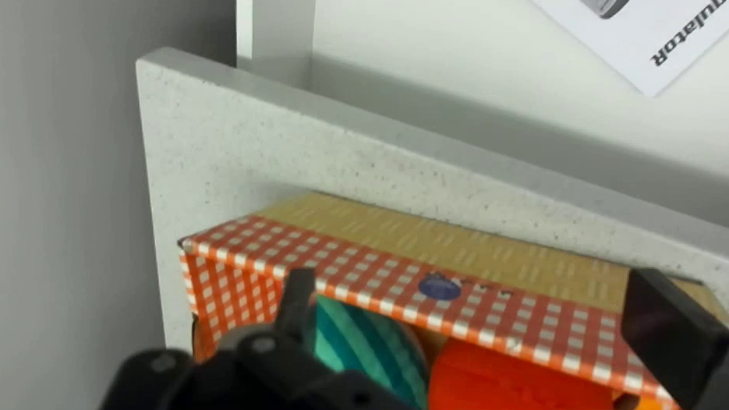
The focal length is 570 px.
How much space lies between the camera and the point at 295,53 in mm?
476

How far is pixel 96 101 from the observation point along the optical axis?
17.67 inches

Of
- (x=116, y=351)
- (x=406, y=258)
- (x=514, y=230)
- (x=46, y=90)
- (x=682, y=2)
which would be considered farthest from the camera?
(x=116, y=351)

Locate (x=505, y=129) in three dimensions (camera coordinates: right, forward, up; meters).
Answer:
(0.112, 0.456, 0.060)

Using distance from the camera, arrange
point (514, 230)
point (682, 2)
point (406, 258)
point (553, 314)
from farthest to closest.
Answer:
point (682, 2)
point (514, 230)
point (406, 258)
point (553, 314)

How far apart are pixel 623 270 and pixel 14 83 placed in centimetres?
38.7

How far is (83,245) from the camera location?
48.4 centimetres

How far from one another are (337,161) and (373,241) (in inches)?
2.75

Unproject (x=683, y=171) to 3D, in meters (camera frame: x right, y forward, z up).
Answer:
(0.230, 0.417, 0.024)

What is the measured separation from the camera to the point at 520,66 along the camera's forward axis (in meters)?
0.43

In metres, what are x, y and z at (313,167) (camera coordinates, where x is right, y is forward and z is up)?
(-0.031, 0.348, 0.023)

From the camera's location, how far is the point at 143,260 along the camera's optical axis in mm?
573

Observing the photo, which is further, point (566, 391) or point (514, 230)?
point (514, 230)

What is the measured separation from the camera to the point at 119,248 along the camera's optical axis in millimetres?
531

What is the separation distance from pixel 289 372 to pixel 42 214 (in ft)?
1.31

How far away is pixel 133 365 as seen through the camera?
4.19 inches

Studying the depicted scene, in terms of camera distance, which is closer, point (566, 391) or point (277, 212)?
point (566, 391)

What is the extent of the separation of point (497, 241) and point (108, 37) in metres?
0.34

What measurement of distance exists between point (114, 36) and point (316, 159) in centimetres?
22.0

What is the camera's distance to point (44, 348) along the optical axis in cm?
47.9

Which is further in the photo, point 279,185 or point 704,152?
point 704,152

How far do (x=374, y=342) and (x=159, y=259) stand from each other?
270 mm

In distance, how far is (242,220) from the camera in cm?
30.0
